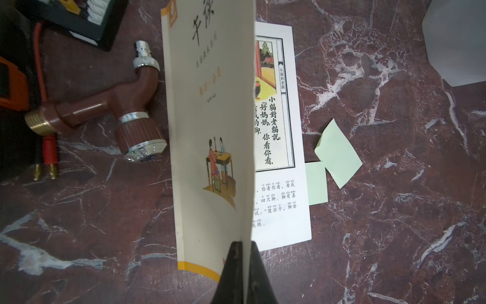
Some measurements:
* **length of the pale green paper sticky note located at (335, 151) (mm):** 72
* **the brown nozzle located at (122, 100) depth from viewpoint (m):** 0.15
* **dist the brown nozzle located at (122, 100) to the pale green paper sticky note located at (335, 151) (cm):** 25
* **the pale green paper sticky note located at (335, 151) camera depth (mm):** 235
